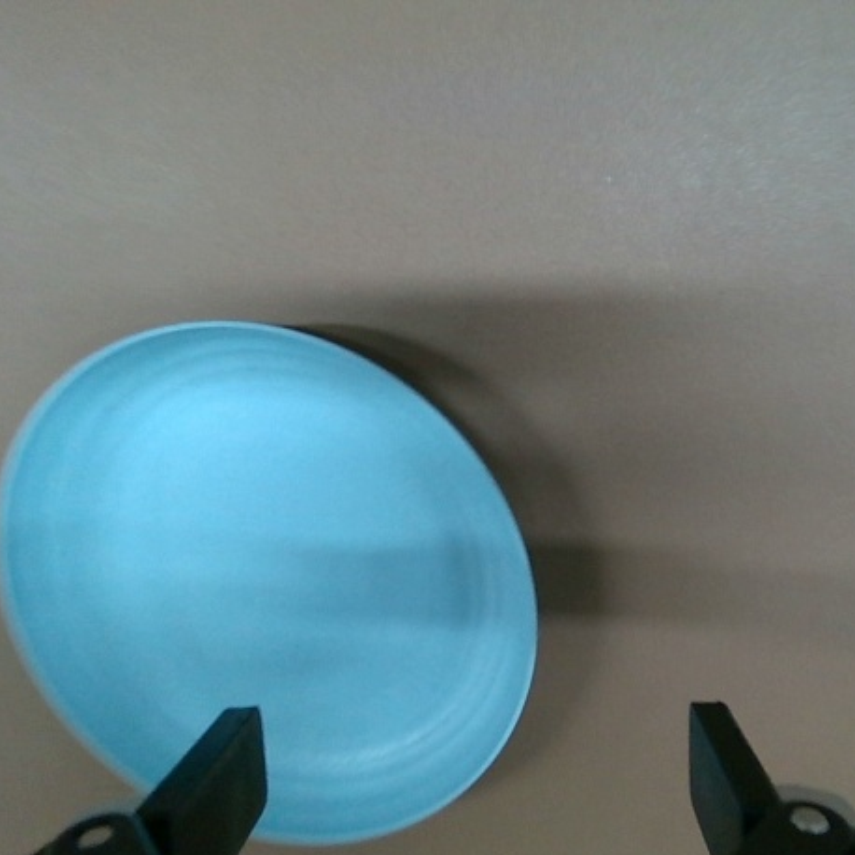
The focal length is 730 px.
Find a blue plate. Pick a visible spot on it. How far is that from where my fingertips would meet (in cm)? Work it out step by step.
Where the fingertips would meet: pixel (479, 714), depth ≈ 16.4 cm
Blue plate: pixel (243, 521), depth ≈ 27.0 cm
Forward = object depth - fingertip depth = 27.0 - 16.4 = 10.6 cm
Right of the fingertips ≈ -9.6 cm
Down from the fingertips ≈ -3.3 cm
Total distance = √(forward² + right² + down²) = √(10.6² + (-9.6)² + (-3.3)²) = 14.7 cm
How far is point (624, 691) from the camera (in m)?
0.27
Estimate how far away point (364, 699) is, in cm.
28.2
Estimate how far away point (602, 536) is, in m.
0.25
